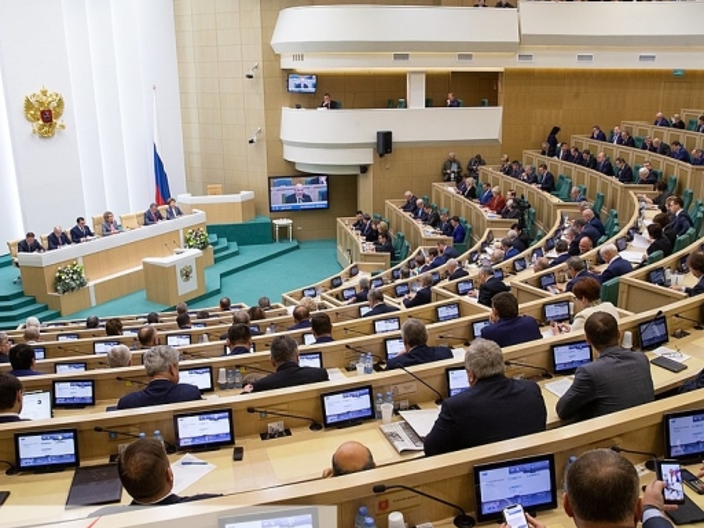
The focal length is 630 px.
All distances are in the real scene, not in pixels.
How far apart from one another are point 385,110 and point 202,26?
225 inches

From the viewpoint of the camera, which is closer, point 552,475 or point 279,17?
point 552,475

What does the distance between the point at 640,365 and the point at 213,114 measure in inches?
633

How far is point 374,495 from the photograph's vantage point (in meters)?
2.58

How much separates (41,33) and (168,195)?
15.3 ft

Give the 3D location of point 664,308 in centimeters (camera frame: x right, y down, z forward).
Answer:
(260, 37, 516)

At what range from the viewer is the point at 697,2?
50.6 feet

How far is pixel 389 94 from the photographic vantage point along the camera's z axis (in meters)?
17.8

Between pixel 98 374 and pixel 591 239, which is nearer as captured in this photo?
pixel 98 374

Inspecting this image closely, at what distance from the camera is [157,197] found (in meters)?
16.2

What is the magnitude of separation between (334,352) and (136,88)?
1443cm

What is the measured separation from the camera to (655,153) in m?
12.7

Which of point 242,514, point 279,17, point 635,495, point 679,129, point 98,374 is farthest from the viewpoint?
point 279,17

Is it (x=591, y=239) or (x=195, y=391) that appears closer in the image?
(x=195, y=391)

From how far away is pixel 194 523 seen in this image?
7.88 feet

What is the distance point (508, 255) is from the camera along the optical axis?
31.9 feet

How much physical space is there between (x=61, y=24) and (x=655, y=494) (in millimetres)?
16346

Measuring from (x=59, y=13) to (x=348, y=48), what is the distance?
6824mm

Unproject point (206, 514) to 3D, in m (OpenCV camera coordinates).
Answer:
(-0.54, 0.94, 2.40)

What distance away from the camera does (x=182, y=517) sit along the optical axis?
7.86 ft

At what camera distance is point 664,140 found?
14.2m

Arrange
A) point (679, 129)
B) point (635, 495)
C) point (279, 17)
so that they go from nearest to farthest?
point (635, 495) < point (679, 129) < point (279, 17)

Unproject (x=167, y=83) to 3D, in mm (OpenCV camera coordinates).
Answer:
(-5148, -5048, 17744)
